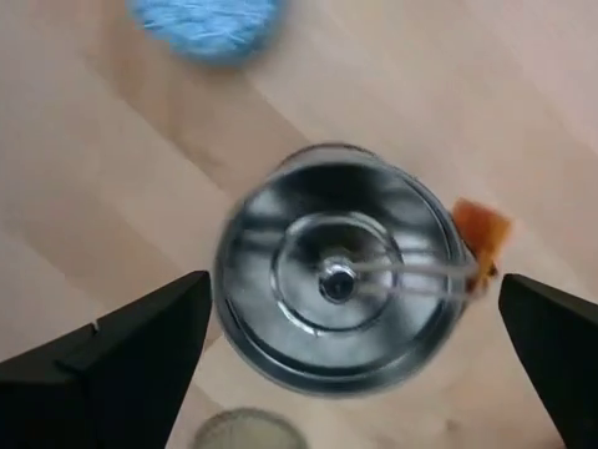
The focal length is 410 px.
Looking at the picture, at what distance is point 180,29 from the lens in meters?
0.155

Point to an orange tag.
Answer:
(482, 235)

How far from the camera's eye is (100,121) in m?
0.202

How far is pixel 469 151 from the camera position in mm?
194

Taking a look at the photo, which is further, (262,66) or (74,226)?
(74,226)

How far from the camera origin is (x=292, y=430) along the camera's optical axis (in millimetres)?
231

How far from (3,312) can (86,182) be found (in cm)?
8.9

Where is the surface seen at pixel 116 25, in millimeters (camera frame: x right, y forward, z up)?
(-85, 193, 93)

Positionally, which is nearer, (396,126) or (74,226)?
(396,126)

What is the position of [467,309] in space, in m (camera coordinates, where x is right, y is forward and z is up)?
(0.090, 0.211, -0.046)

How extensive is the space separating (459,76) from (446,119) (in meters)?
0.020

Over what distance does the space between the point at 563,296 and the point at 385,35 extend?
0.475 ft

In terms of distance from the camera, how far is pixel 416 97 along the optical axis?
7.51 inches

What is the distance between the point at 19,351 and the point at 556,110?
309mm

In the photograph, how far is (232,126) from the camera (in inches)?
7.84

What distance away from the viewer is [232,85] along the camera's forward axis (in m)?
0.195

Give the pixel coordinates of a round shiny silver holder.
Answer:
(336, 281)

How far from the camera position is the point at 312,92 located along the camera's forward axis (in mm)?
194

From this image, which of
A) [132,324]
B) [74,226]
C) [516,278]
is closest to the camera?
[132,324]
